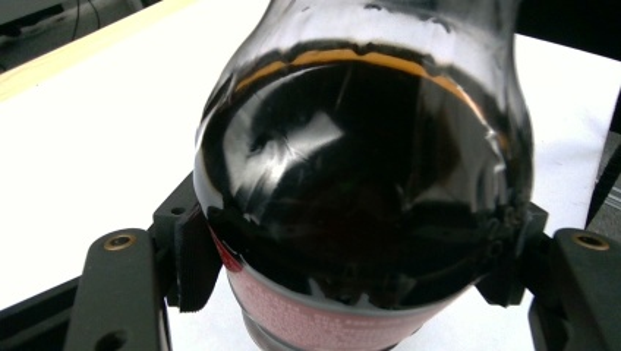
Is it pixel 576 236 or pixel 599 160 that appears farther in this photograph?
pixel 599 160

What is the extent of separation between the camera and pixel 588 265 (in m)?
0.06

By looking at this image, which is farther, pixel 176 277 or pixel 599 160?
pixel 599 160

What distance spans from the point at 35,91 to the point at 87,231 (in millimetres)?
202

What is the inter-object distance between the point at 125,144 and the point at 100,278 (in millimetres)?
259

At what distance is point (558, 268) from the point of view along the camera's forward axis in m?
0.06

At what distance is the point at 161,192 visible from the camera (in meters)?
0.25

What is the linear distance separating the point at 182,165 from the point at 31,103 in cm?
18.9

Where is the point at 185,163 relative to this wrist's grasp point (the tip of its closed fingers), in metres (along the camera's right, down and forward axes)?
(-0.116, -0.013, 0.157)

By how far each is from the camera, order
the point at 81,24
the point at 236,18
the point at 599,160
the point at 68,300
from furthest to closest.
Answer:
the point at 81,24, the point at 236,18, the point at 599,160, the point at 68,300

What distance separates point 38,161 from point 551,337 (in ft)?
1.15

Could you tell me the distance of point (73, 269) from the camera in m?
0.21

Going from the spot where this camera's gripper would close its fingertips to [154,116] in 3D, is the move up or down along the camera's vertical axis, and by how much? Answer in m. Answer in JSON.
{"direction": "up", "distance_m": 0.059}

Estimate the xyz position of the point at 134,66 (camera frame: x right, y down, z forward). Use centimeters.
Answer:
(-19.7, -12.2, 35.2)

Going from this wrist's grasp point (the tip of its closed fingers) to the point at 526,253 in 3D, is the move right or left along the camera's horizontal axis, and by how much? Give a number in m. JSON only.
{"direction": "right", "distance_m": 0.042}

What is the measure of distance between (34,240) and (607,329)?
0.30m

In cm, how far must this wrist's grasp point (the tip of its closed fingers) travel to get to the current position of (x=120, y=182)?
21.8

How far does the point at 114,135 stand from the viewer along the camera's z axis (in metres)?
0.29

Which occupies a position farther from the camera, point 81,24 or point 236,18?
point 81,24

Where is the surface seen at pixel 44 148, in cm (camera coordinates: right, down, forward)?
(-23.4, -2.4, 27.8)

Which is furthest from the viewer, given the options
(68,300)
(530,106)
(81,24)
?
(81,24)

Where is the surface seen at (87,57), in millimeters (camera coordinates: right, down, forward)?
(-259, -137, 365)

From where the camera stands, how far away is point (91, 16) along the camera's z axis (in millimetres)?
1483

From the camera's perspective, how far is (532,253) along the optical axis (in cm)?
7.4

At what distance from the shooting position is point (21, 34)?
54.13 inches

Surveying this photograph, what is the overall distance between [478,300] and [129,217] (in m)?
0.25

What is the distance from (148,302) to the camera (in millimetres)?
55
